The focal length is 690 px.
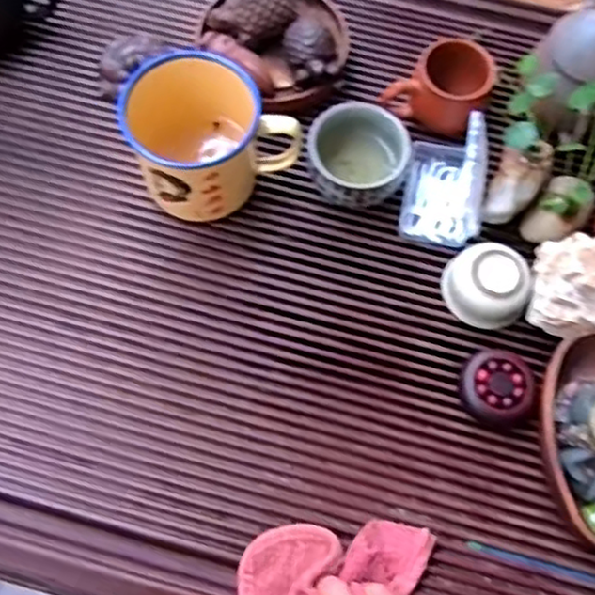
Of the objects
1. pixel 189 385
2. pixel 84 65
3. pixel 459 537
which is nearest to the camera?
pixel 459 537

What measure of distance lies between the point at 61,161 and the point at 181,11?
0.560ft

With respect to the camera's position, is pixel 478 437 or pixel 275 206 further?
pixel 275 206

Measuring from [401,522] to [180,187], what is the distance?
281 millimetres

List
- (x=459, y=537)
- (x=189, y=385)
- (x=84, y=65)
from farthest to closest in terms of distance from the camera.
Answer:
1. (x=84, y=65)
2. (x=189, y=385)
3. (x=459, y=537)

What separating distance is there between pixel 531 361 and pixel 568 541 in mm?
127

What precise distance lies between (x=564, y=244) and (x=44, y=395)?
394mm

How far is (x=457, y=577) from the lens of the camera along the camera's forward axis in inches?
18.36

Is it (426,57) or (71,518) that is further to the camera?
(426,57)

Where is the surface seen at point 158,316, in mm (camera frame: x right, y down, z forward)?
(-108, 15, 533)

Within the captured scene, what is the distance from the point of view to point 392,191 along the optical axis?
53.0 centimetres

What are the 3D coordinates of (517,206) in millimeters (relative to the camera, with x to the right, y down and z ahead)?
(164, -68, 518)

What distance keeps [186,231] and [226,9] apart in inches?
7.44

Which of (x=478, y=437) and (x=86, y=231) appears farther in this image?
(x=86, y=231)

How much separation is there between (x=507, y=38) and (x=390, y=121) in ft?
0.532

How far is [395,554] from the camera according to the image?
45.4 cm

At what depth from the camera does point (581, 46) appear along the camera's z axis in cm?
52.8

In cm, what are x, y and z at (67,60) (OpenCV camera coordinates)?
(-19.7, -20.2, 59.2)

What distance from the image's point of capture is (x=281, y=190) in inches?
21.92

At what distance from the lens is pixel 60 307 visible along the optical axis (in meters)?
0.527

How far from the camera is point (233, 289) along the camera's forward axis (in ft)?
1.799

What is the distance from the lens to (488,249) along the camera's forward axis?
0.513 metres

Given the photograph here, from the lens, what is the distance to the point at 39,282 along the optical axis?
0.533 meters
